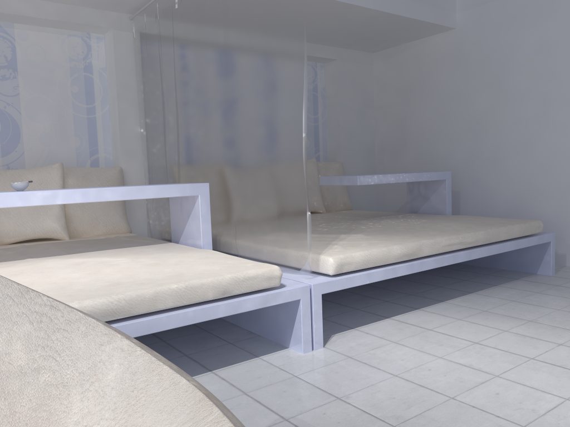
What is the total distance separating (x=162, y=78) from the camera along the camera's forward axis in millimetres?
3268

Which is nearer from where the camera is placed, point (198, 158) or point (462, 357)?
point (462, 357)

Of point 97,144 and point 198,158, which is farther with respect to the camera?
point 97,144

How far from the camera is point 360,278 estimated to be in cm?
234

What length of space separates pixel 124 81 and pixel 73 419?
3.27 meters

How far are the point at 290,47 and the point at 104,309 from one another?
133 centimetres

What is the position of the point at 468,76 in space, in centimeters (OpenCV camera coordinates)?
(160, -119, 429)

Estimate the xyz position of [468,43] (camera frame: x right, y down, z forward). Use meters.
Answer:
(1.59, -1.47, 4.27)

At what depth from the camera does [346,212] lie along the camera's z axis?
4551 millimetres

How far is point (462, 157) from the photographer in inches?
173

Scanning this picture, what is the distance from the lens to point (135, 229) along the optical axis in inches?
147

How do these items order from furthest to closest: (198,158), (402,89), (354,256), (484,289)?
(402,89)
(484,289)
(198,158)
(354,256)

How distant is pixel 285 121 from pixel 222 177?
2.02 feet

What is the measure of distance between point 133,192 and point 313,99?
288 centimetres

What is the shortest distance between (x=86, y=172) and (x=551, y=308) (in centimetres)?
306

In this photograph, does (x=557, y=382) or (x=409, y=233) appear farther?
(x=409, y=233)

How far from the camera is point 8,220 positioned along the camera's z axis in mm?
3102

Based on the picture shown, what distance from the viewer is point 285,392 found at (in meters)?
1.78

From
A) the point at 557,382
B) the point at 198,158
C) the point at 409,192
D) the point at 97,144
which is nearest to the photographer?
the point at 557,382

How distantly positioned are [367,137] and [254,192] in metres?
2.93

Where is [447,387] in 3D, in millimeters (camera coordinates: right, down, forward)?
(584, 626, 1770)

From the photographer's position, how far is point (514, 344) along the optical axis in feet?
7.10

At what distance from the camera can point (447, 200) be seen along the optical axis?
4.03 metres
